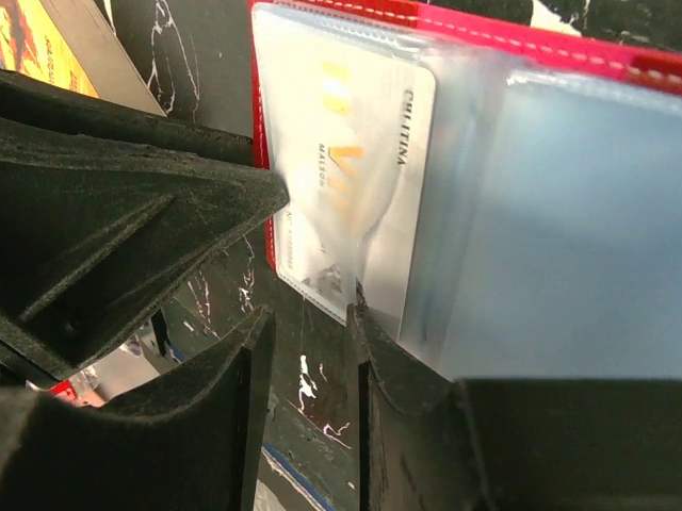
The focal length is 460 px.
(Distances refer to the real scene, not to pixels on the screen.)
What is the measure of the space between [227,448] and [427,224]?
73 millimetres

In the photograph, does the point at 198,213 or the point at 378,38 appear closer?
the point at 378,38

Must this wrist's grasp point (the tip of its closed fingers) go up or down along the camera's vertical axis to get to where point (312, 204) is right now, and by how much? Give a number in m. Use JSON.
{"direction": "up", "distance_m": 0.035}

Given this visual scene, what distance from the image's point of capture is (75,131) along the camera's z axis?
127 millimetres

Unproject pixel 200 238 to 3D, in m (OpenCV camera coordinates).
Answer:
(-0.043, -0.005, 0.140)

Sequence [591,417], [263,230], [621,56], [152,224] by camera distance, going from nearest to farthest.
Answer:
[591,417] < [621,56] < [152,224] < [263,230]

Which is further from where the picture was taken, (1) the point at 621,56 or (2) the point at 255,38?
(2) the point at 255,38

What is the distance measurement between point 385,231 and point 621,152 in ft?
0.204

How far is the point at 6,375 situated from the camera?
4.68 inches

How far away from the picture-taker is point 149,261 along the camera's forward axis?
5.31 inches

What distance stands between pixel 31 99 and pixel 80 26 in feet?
0.348

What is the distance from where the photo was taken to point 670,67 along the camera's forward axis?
78 mm

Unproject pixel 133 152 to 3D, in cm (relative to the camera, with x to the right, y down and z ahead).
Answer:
(-5.3, -2.6, 11.7)

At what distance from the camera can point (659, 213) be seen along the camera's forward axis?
86 mm

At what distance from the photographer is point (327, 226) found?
0.486 feet

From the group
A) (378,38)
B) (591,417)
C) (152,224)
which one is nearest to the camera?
(591,417)

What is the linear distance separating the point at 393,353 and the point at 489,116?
2.17 inches

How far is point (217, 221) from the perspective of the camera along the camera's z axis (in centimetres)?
14.0

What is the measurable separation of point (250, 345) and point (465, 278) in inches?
2.26

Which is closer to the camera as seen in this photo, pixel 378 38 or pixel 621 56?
pixel 621 56

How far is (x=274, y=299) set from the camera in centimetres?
20.6

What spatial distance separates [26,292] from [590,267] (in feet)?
0.438

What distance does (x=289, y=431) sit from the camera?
0.259 meters

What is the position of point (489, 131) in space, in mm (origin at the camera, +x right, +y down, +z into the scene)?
(32, -27, 101)

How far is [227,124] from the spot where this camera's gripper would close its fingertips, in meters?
0.081

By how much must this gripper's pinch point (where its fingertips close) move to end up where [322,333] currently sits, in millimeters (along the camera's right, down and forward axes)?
(3, 13, 41)

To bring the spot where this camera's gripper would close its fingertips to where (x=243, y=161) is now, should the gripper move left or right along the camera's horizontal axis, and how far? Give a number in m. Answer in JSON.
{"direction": "left", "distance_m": 0.022}
